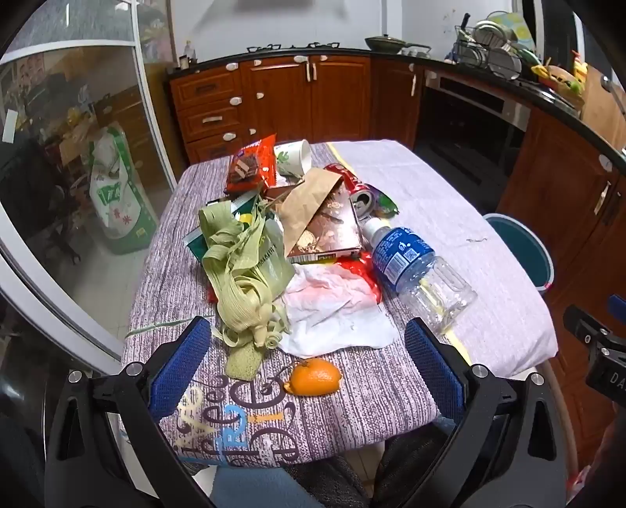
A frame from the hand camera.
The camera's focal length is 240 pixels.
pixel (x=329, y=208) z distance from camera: 12.4 inches
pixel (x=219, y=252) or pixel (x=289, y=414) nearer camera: pixel (x=289, y=414)
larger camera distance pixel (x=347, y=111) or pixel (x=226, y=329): pixel (x=347, y=111)
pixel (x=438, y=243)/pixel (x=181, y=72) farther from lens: pixel (x=181, y=72)
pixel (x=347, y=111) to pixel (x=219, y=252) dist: 61.5 inches
